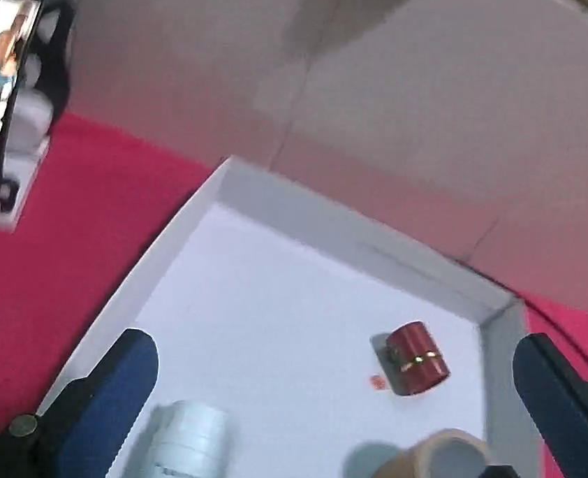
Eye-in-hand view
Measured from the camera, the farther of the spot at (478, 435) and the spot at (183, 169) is the spot at (183, 169).
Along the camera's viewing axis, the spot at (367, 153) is 32.5 cm out.
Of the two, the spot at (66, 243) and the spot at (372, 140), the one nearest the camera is the spot at (66, 243).
